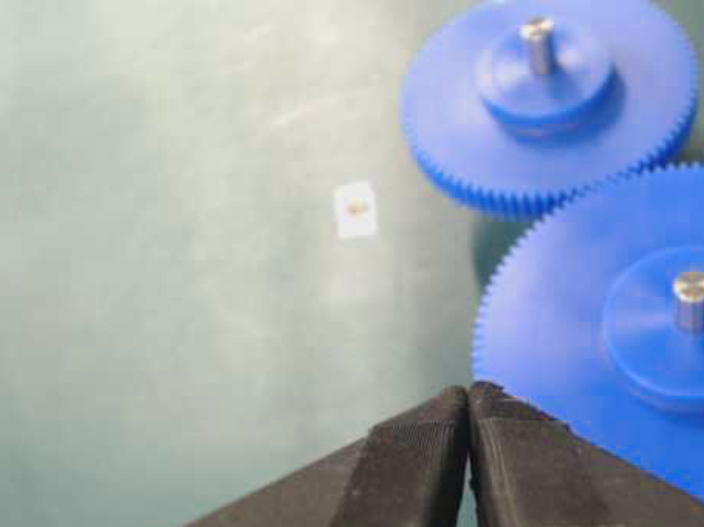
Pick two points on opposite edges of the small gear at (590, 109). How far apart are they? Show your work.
Real size ≈ 11.6 cm
Endpoints: (404, 109), (695, 109)
Apparent size = 695 - 404 = 291 px
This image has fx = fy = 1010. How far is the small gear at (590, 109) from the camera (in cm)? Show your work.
Depth = focal length × real size / apparent size = 1010 × 11.6 / 291 = 40.3 cm
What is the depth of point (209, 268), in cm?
45.8
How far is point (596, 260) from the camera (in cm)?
35.3
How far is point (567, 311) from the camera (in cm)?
34.5
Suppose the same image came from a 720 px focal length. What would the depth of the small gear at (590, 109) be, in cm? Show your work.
Depth = focal length × real size / apparent size = 720 × 11.6 / 291 = 28.7 cm
